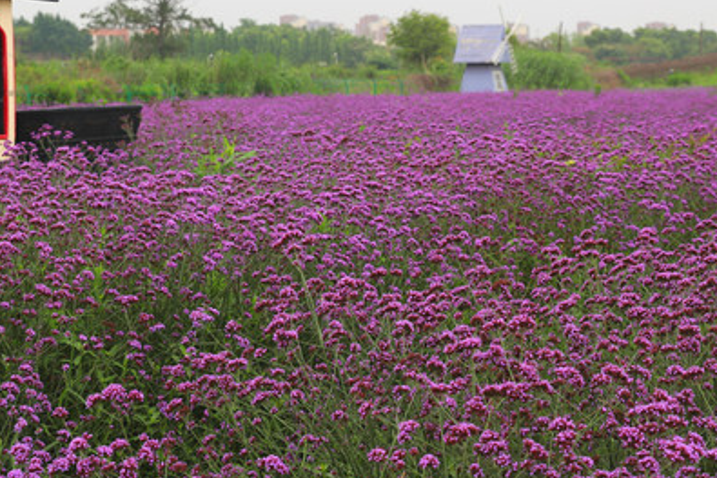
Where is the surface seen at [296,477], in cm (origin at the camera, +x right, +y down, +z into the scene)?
(-21, 79, 318)

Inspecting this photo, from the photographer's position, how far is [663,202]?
21.8 ft

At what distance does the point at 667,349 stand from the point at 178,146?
760 centimetres

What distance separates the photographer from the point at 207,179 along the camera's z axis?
20.7ft

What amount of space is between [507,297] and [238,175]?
109 inches

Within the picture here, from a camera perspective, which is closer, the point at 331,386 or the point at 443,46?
the point at 331,386

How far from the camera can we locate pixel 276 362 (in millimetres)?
4041

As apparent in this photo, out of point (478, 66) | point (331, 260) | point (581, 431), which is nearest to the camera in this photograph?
point (581, 431)

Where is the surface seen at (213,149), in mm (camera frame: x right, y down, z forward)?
(-1511, -925, 9631)

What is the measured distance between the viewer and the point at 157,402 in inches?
167

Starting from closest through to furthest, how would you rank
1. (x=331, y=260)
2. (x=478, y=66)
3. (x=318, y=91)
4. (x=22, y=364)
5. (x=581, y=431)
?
(x=581, y=431) < (x=22, y=364) < (x=331, y=260) < (x=318, y=91) < (x=478, y=66)

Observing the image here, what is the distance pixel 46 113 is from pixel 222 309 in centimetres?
690

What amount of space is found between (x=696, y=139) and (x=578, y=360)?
23.1ft

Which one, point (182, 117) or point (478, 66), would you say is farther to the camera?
point (478, 66)

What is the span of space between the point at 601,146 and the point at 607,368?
21.7 ft

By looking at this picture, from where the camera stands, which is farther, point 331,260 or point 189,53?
point 189,53

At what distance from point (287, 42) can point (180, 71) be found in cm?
4245

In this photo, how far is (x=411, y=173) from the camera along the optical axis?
6660 mm

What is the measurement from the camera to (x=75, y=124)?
10126mm

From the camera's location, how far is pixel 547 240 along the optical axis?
619cm

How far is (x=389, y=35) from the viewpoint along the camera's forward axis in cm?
4962

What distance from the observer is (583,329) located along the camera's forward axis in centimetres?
361

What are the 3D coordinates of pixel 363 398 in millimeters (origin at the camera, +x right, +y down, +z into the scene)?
(11, 538, 3255)
